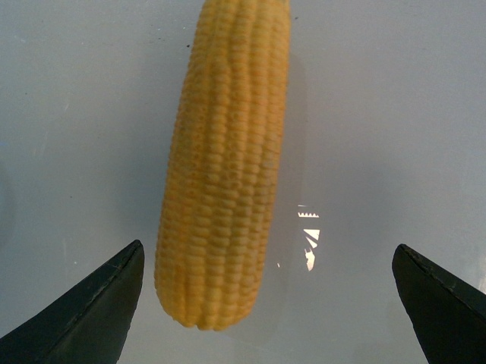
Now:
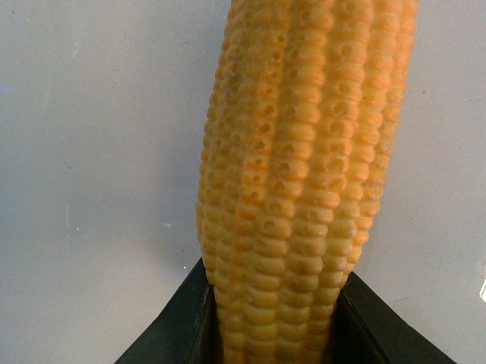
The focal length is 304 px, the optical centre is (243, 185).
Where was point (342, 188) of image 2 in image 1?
[239, 187]
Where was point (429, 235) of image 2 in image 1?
[335, 218]
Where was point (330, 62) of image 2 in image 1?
[225, 122]
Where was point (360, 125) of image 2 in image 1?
[246, 153]
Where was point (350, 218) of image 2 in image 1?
[248, 204]
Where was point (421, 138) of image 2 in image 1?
[319, 153]
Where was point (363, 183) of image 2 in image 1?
[254, 185]
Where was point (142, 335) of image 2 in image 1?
on the gripper
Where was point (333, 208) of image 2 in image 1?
[237, 199]
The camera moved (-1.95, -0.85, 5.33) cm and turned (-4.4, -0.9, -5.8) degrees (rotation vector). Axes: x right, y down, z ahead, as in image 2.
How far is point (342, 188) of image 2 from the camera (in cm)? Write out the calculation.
In image 1: (239, 187)
Lens distortion: small
Without the rotation = (239, 187) rotated by (4.4, 0.9, 5.8) degrees = (245, 163)
Shift in x = 245 - 342 = -97 px
Pixels from centre = 245 - 243 = 2 px
Depth = (focal length × move right - pixels from centre × move ahead) / shift = (304 × (-1.95) - 2 × 5.33) / (-97) = (-592.8 - 10.66) / (-97) = -603.46 / (-97) = 6.2 cm
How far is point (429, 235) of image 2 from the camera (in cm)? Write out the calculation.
In image 1: (335, 218)
Lens distortion: small
Without the rotation = (335, 218) rotated by (4.4, 0.9, 5.8) degrees = (337, 204)
Shift in x = 337 - 429 = -92 px
Pixels from centre = 337 - 243 = 94 px
Depth = (focal length × move right - pixels from centre × move ahead) / shift = (304 × (-1.95) - 94 × 5.33) / (-92) = (-592.8 - 501.02) / (-92) = -1093.82 / (-92) = 11.9 cm
